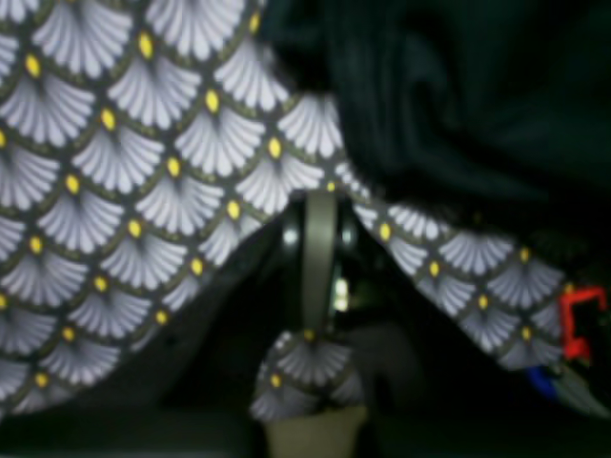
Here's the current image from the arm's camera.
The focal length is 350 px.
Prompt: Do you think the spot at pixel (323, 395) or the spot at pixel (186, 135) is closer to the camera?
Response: the spot at pixel (186, 135)

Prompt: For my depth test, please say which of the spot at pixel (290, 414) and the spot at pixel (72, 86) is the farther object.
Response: The farther one is the spot at pixel (290, 414).

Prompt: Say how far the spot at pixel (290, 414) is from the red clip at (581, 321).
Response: My estimate is 13.5 cm.

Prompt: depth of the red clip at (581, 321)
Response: Close to 14.7 cm.

